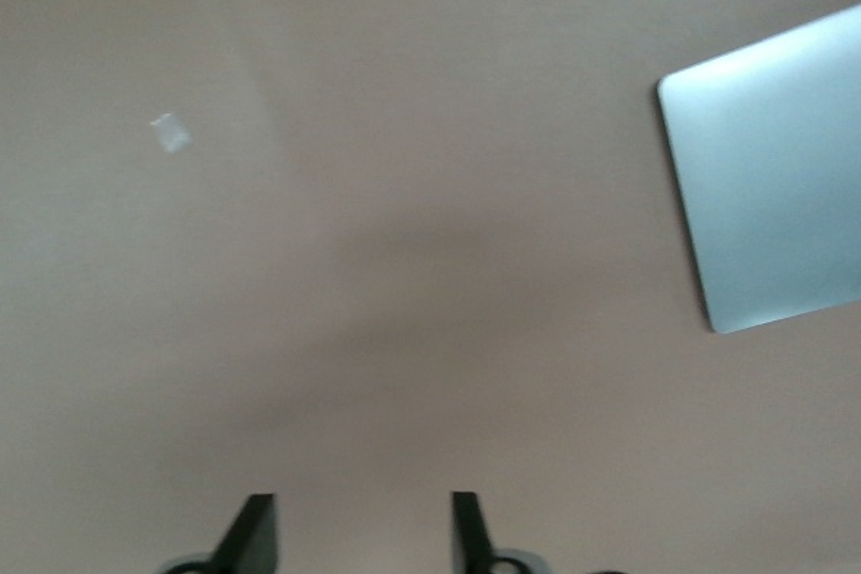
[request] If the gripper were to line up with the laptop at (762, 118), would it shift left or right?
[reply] Right
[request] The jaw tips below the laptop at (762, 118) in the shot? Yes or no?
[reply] Yes
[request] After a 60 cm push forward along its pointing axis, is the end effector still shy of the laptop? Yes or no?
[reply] No
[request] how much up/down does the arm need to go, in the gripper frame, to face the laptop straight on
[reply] Up 17.8 cm
